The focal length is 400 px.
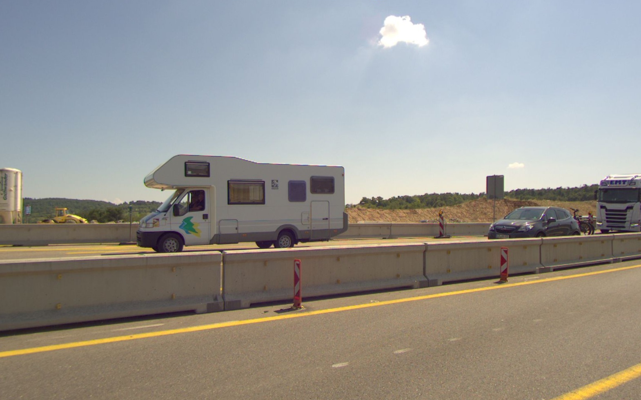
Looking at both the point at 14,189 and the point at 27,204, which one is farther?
the point at 14,189

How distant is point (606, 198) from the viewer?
28.9 m

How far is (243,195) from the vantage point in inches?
492

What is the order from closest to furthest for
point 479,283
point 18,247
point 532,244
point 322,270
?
point 322,270 < point 479,283 < point 532,244 < point 18,247

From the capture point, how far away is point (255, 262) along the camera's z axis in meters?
6.04

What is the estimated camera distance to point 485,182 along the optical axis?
95.7 feet

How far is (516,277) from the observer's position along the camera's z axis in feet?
28.4

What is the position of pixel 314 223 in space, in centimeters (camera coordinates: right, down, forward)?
(-21, 78, 1381)

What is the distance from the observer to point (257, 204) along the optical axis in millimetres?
12739

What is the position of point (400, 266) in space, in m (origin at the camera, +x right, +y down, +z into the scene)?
(1.48, 1.18, 7.59)

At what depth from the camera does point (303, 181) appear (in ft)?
44.8

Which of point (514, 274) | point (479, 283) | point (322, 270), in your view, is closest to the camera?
point (322, 270)

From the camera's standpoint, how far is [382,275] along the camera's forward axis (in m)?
7.36

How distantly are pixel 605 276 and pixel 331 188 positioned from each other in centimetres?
799

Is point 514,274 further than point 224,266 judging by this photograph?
Yes

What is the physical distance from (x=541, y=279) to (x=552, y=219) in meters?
8.22

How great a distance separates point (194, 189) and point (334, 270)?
24.7ft

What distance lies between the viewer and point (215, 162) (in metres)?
12.1

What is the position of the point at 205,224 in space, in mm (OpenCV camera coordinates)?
(-3479, 721, 12009)

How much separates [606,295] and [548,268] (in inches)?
121

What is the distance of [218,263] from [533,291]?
5.48m

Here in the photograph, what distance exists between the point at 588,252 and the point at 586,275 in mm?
3025

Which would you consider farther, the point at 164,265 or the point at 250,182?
the point at 250,182
